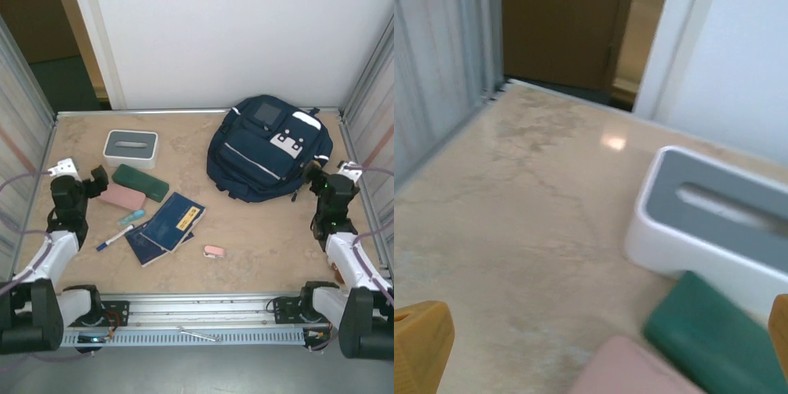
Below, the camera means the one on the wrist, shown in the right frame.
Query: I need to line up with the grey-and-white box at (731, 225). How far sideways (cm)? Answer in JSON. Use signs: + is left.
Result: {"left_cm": -11.0}
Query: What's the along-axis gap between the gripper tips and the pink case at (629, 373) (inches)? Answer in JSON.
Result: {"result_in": 2.7}
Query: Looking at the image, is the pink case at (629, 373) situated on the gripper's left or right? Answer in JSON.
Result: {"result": "right"}
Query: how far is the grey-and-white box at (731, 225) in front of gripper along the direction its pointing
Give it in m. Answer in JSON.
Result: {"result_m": 0.173}
